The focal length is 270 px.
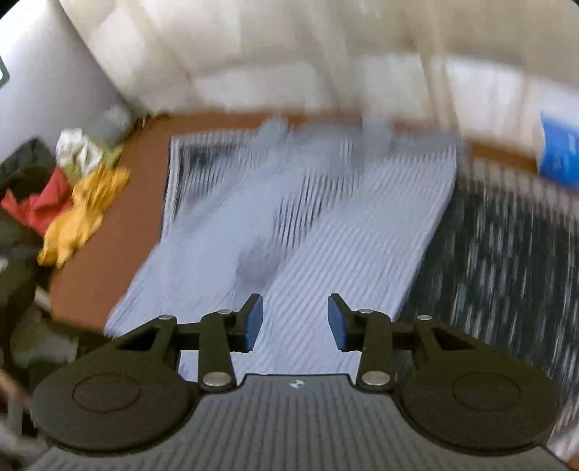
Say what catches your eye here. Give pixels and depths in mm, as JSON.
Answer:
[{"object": "patterned cloth", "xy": [507, 246], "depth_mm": 218}]

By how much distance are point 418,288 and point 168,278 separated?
29.4 centimetres

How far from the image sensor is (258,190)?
1.208ft

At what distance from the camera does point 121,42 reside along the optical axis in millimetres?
556

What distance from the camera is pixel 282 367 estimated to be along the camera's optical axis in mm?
218

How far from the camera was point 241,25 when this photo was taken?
0.397 metres

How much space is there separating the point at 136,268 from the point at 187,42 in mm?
521

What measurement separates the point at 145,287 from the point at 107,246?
19.7 centimetres

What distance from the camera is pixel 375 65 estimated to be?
0.357m

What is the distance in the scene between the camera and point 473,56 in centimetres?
24.8

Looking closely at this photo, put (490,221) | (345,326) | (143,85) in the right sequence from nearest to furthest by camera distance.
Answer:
(345,326) < (490,221) < (143,85)

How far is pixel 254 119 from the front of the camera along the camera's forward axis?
0.543 metres

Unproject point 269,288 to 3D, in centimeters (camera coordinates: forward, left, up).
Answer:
(27.6, 2.2, -5.5)

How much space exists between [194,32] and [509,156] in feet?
2.144

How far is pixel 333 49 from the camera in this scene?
0.369 metres

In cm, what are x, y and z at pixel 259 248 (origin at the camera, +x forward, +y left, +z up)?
(31.0, 3.6, -1.5)

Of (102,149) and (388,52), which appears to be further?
(102,149)

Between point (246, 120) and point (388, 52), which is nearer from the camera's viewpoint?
point (388, 52)
